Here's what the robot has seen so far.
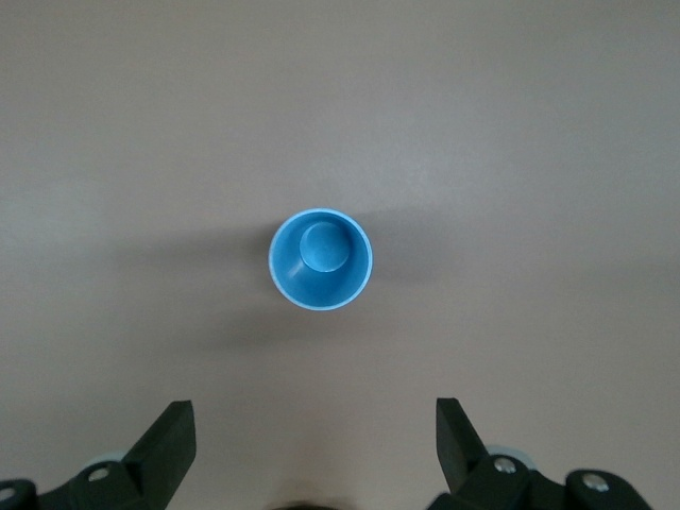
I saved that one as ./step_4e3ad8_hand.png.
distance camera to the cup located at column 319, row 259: 44.0 cm
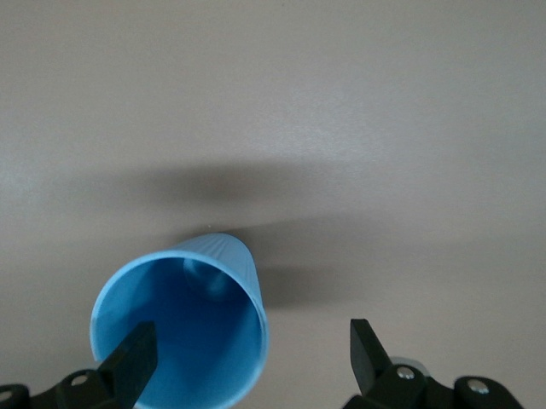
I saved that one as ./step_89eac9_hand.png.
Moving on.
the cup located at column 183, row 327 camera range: 21.8 cm
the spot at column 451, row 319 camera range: 26.8 cm
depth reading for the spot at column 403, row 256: 26.1 cm
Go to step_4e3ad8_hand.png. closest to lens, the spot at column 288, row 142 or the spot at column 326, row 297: the spot at column 326, row 297
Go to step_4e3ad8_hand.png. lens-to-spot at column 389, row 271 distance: 44.4 cm
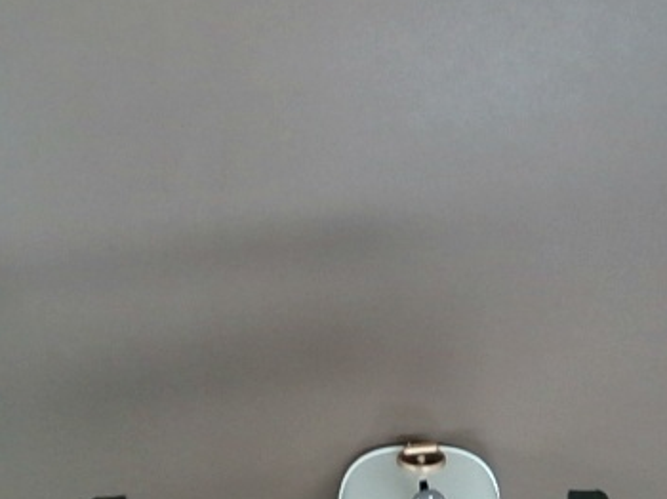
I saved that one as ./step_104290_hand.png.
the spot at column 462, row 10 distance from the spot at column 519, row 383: 31.5 cm
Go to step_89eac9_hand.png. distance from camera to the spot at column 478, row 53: 24.1 cm
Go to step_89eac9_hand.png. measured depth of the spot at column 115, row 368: 11.3 cm
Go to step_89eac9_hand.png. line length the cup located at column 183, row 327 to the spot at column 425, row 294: 18.8 cm
